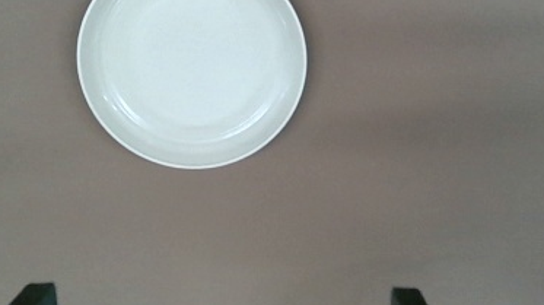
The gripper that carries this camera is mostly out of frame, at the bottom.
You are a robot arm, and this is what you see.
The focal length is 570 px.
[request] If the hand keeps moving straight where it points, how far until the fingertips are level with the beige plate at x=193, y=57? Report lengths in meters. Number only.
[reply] 0.355
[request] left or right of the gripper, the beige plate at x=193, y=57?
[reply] left
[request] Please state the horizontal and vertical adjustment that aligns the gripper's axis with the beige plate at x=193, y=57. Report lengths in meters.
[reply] left 0.052 / up 0.052
